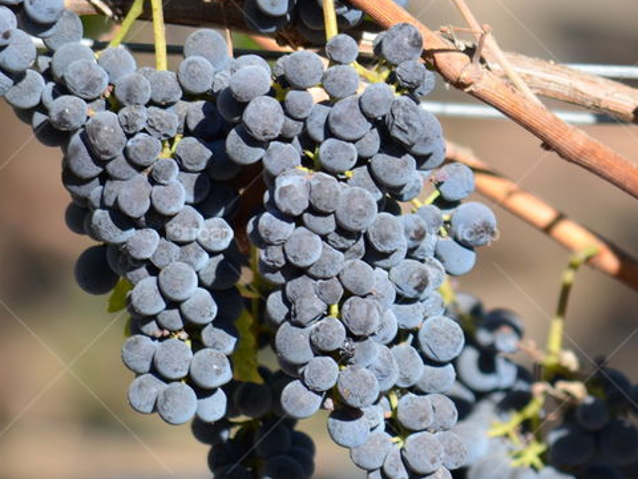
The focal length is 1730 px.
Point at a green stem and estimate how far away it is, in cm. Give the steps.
Pixel: (561, 312)
Edges: (544, 379), (584, 248)
Size in pixels = √((584 − 544)² + (379 − 248)²) = 137 px
True size ≈ 4.5 cm
Depth = focal length × true size / size in pixels = 1730 × 4.5 / 137 = 56.8 cm
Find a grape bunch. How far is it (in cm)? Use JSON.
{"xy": [359, 249], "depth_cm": 44.3}
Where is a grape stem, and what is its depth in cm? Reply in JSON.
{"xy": [593, 241], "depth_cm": 57.5}
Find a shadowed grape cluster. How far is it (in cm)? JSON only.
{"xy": [521, 461], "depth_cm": 56.0}
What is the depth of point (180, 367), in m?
0.46
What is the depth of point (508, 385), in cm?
57.7
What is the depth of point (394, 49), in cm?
43.8
